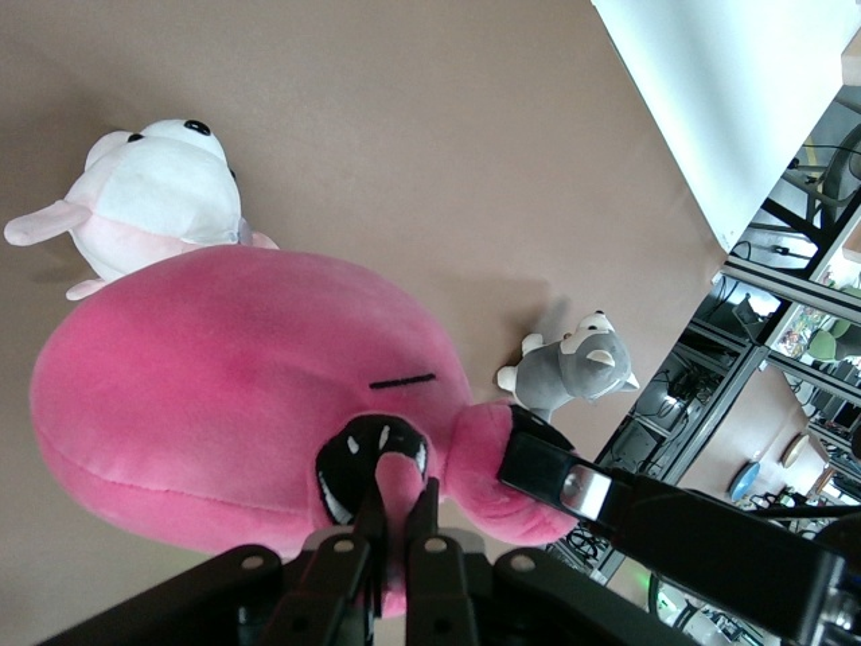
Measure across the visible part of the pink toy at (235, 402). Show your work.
Physical span ~ 15.4 cm
Edge pixels: (32, 413), (469, 390)
Span in the image = sqrt((469 - 32)**2 + (413 - 390)**2) = 438 px
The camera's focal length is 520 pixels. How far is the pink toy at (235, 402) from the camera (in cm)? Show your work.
Distance = focal length * physical span / span in the image = 520 * 15.4 / 438 = 18.3 cm
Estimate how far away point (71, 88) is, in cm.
39.3
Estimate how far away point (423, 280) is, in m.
0.681
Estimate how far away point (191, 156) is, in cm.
32.9
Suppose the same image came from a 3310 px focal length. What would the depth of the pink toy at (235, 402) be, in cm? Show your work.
Distance = focal length * physical span / span in the image = 3310 * 15.4 / 438 = 116.4 cm
